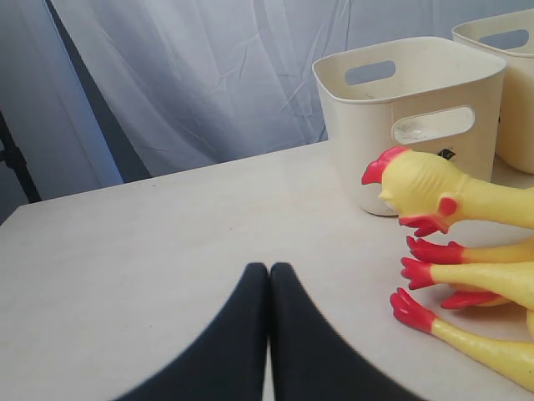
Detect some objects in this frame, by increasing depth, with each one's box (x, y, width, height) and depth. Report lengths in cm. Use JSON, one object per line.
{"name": "yellow rubber chicken", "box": [362, 146, 172, 246], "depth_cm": 27.5}
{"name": "beige plastic bin", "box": [313, 37, 193, 179], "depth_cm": 38.9}
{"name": "beige plastic bin", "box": [452, 9, 82, 165], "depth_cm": 63.9}

